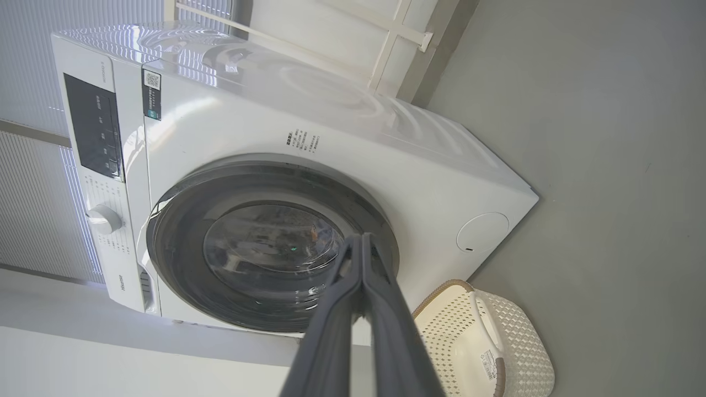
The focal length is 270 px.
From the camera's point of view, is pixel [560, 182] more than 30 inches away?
No.
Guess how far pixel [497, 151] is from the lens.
Around 0.633 metres.
